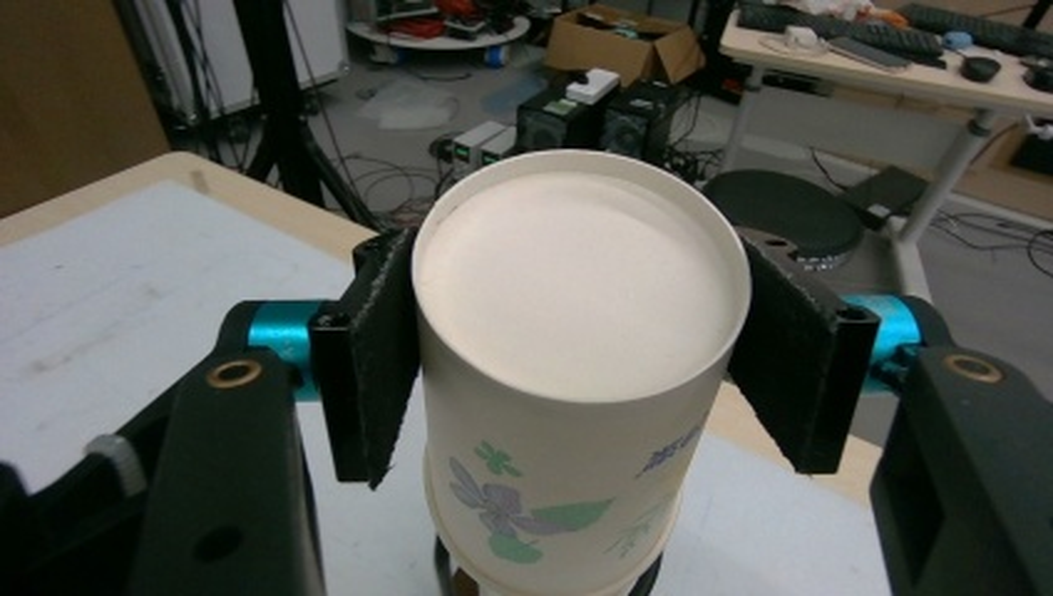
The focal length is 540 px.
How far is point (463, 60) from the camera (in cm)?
295.5
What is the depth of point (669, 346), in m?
0.08
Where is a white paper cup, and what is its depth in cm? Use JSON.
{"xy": [582, 269], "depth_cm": 9.1}
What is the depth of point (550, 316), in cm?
8.5
